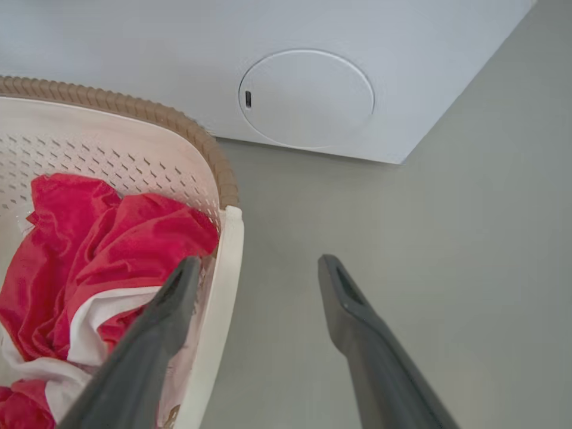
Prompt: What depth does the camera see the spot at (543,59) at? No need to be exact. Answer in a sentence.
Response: The depth of the spot at (543,59) is 17 inches.

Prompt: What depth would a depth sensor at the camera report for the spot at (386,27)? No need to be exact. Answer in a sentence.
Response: Relative to the camera, the spot at (386,27) sits at a depth of 8 inches.

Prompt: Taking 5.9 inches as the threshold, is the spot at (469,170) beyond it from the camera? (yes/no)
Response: yes

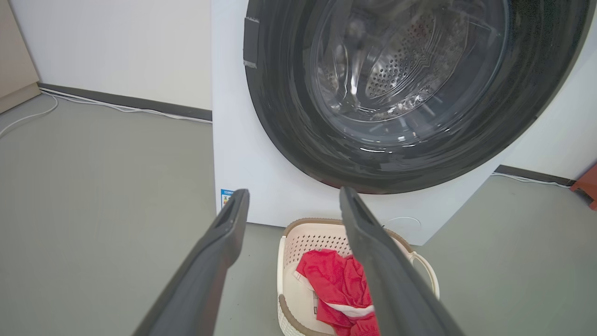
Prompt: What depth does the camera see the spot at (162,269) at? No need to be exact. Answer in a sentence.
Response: The depth of the spot at (162,269) is 21 inches.

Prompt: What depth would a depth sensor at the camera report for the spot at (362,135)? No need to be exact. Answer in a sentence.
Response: Relative to the camera, the spot at (362,135) sits at a depth of 19 inches.

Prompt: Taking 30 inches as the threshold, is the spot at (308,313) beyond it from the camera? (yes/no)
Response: no

